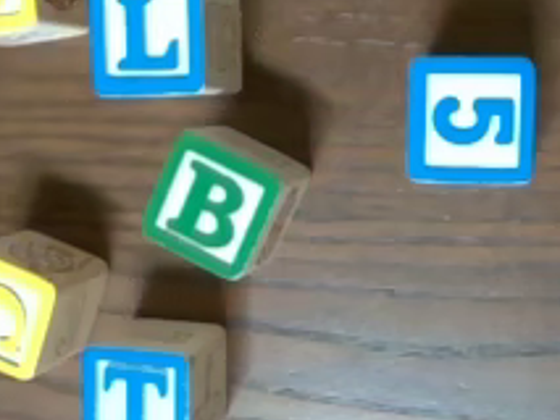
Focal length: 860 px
Prompt: What depth would a depth sensor at the camera report for the surface at x=448, y=305? Report lengths in inches. Digits only.
Response: 9.3

Prompt: I want to know how far the surface at x=240, y=234 is from the camera. Report lengths in inches. Digits only.
Response: 8.6

Prompt: Which is the closer of the two, the surface at x=450, y=85 or the surface at x=130, y=255?
Response: surface at x=450, y=85

Prompt: For this image, determine the depth of the surface at x=298, y=384. Report lengths in inches. Digits only.
Response: 9.9

Prompt: How far is the surface at x=130, y=69 from where the picture was taken? Report lengths in inches. Digits only.
Response: 8.7

Prompt: Could you tell me how far apart the surface at x=450, y=85 and the surface at x=240, y=234 really are? Report lengths in inches. Digits only.
Response: 2.6

Prompt: How far is the surface at x=261, y=179 from me, looking through this camera? Report lengths in inches. Digits only.
Response: 8.5

